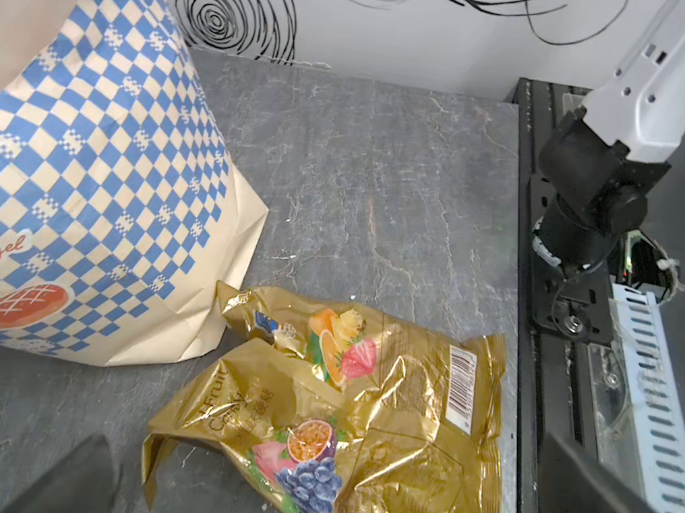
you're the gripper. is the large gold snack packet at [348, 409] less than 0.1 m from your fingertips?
No.
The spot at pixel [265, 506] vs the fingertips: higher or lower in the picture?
In the picture, the spot at pixel [265, 506] appears lower than the fingertips.
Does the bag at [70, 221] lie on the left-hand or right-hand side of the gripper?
Should be left.
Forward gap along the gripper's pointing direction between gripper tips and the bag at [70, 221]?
About 16.3 cm, forward only.
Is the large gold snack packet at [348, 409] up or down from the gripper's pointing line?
You'd move down.
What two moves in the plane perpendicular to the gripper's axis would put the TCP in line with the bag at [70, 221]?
It's 14.4 cm to the left and 3.8 cm down.
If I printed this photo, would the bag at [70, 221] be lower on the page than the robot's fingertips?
No.
